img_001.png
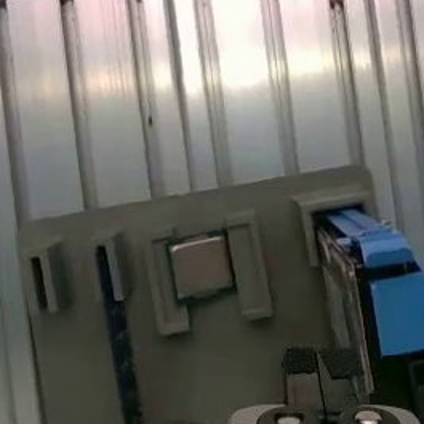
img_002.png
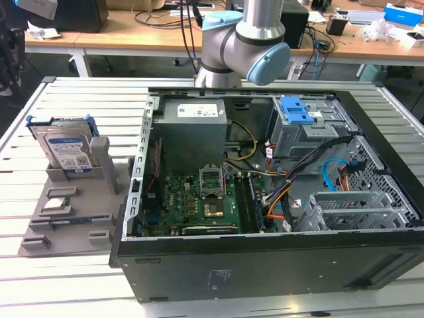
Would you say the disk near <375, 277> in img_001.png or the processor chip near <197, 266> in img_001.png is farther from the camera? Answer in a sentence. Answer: The processor chip is further.
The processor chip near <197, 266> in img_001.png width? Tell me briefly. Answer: Roughly 1.3in.
